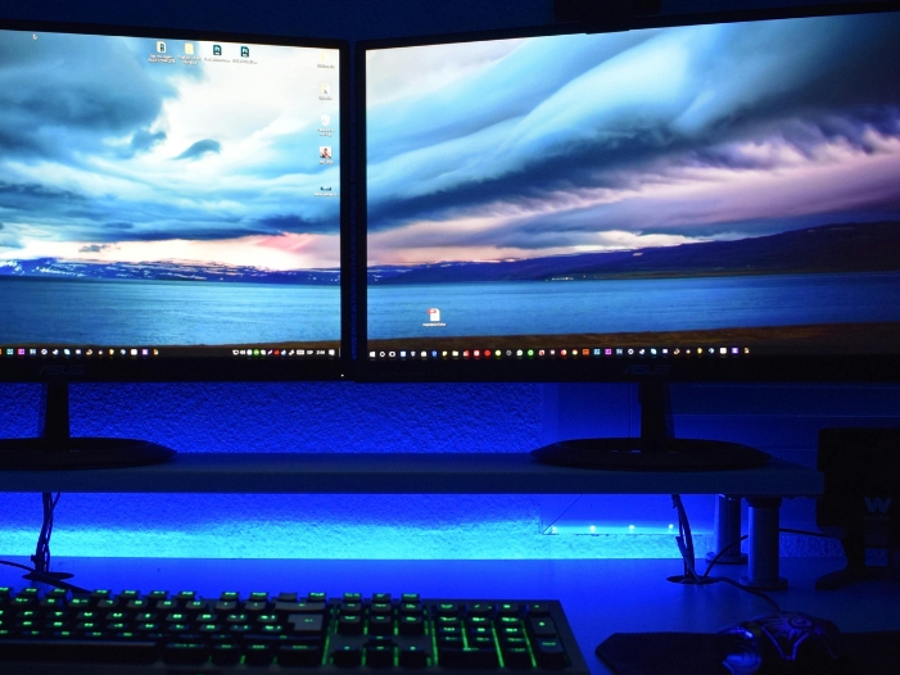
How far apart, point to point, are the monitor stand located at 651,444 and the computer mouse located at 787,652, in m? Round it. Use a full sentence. The vector from the monitor stand located at 651,444 to the computer mouse located at 787,652 has a length of 0.32 metres.
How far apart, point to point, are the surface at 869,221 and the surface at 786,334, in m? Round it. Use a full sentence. The vector from the surface at 869,221 to the surface at 786,334 has a length of 0.12 metres.
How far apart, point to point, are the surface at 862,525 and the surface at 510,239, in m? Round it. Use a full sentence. The vector from the surface at 862,525 to the surface at 510,239 has a length of 0.40 metres.
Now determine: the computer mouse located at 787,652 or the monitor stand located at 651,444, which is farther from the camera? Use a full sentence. When the computer mouse located at 787,652 and the monitor stand located at 651,444 are compared by camera distance, the farther is the monitor stand.
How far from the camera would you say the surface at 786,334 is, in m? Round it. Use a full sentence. Measured from the camera, the surface at 786,334 is 1.23 metres away.
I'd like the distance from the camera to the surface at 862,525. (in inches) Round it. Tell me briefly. The surface at 862,525 sits 50 inches from the camera.
